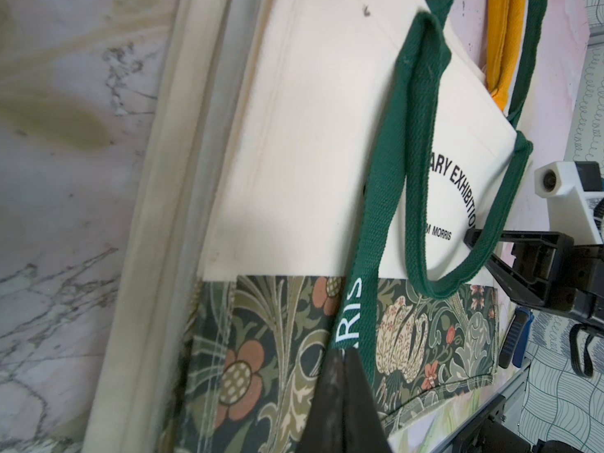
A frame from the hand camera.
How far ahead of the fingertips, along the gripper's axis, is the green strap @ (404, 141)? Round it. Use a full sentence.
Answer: Depth-wise, along the approach, the green strap @ (404, 141) lies in front of the fingers by 4 inches.
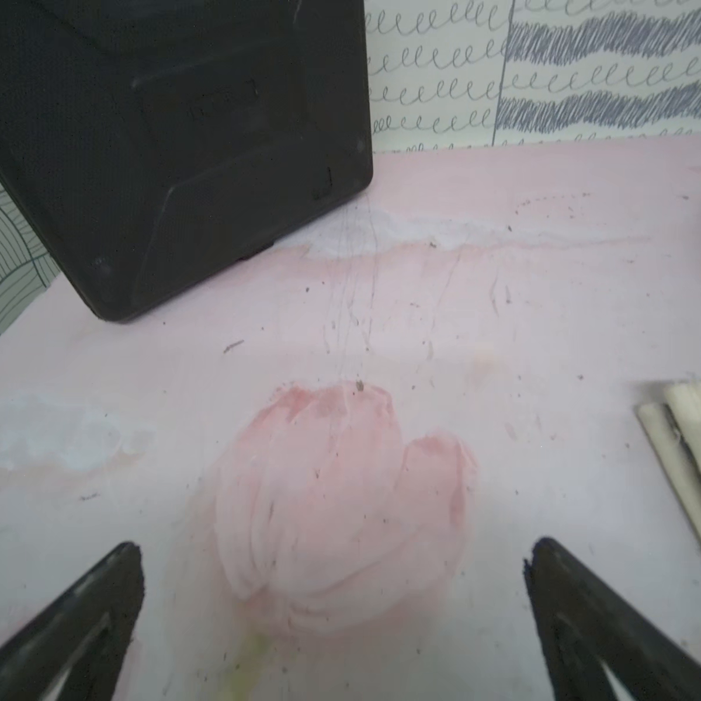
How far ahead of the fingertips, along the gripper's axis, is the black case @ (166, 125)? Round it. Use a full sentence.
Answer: Depth-wise, along the approach, the black case @ (166, 125) lies in front of the fingers by 7 inches.
